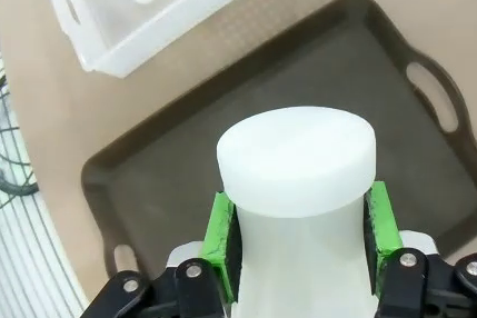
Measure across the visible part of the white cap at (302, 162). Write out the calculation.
Actual size ≈ 5.1 cm
Endpoints: (218, 162), (375, 162)
Size in the image = 375 - 218 = 157 px
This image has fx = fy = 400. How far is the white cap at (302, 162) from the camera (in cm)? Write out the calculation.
Distance from the camera = focal length · actual size / size in the image = 400 · 5.1 / 157 = 13.0 cm
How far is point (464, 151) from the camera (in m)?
0.391
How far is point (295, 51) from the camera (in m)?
0.435
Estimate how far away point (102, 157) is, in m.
0.417
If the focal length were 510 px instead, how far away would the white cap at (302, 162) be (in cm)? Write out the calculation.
Distance from the camera = focal length · actual size / size in the image = 510 · 5.1 / 157 = 16.6 cm
